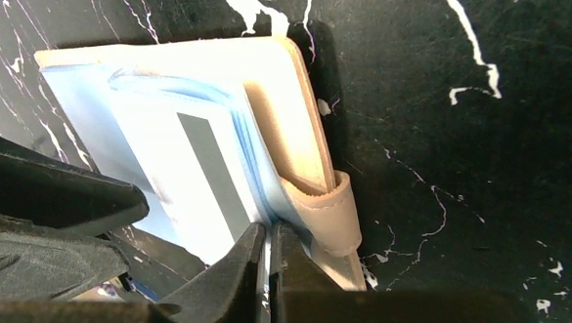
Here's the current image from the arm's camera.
sensor-to-surface at <391, 16> distance (cm)	8.7
the surface at <369, 60> → the surface at <150, 189> length (cm)	13.1
depth reading for the surface at <150, 189> (cm)	19.2
the surface at <245, 52> to the surface at <391, 16> straight line (cm)	4.0
spatial distance the surface at <61, 92> to the surface at <225, 54> (cm)	12.7
the surface at <245, 52> camera range (cm)	11.1
relative depth the surface at <61, 92> wrt the surface at <369, 60> (cm)	10.9
